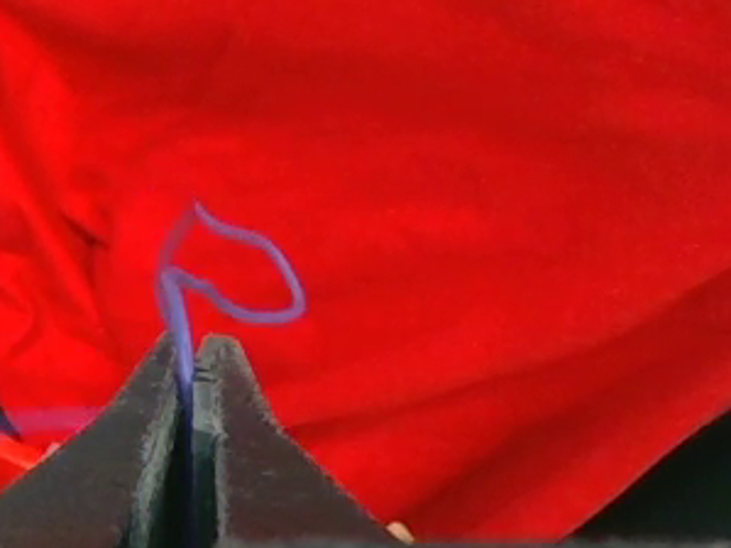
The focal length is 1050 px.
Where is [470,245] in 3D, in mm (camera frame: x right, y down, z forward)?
(35, -10, 368)

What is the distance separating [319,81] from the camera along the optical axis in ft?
1.365

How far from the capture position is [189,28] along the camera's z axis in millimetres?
456

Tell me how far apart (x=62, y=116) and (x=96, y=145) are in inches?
1.17

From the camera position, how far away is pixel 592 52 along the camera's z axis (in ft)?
1.049

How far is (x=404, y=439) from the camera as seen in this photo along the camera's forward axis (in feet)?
1.305

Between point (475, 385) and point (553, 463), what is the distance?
0.116 feet

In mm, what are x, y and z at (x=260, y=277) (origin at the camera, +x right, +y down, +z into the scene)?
(-46, 1, 452)

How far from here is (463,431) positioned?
384 millimetres

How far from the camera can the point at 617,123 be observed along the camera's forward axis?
32.0cm

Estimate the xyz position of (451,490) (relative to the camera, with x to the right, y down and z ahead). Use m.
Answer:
(0.031, 0.081, 0.405)

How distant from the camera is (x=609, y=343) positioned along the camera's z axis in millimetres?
330

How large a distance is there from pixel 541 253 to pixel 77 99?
1.002ft

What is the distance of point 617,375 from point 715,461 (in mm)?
36

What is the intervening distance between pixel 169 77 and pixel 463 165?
0.180 meters

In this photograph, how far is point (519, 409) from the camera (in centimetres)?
36.4

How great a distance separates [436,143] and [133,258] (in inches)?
7.58

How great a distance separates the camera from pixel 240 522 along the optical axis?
8.2cm
